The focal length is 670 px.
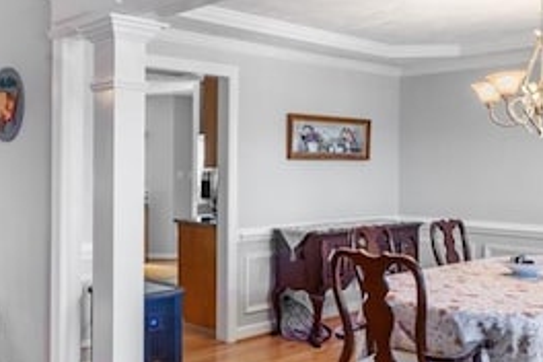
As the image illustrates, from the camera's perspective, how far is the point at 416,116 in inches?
277

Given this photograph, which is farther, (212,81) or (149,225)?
(149,225)

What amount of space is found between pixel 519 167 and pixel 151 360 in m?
4.28

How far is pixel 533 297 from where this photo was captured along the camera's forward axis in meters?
3.45

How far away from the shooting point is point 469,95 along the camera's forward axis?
6652 millimetres

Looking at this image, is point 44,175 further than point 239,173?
No

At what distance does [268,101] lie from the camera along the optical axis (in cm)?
567

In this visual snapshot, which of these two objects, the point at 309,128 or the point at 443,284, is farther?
the point at 309,128

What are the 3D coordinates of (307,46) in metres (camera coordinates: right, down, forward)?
(0.27, -1.11, 5.64)

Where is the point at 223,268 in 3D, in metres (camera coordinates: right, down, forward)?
(-0.40, 0.69, 5.26)

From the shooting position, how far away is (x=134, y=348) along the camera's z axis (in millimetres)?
3064

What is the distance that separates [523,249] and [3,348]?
4594 millimetres

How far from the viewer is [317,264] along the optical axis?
5344mm

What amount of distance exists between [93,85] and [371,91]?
4170 millimetres

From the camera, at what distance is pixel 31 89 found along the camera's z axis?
3.54 meters

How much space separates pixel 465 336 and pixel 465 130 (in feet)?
13.0

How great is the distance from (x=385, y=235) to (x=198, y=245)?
61.4 inches

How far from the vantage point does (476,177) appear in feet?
21.9

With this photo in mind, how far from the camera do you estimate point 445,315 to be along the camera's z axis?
10.2 ft

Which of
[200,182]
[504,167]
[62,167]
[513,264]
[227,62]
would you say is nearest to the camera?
[62,167]

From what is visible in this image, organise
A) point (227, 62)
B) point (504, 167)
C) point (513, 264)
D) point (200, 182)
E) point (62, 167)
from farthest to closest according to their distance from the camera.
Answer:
1. point (200, 182)
2. point (504, 167)
3. point (227, 62)
4. point (513, 264)
5. point (62, 167)

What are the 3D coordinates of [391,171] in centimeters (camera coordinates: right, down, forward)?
(117, -9, 707)

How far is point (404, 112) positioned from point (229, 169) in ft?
8.44
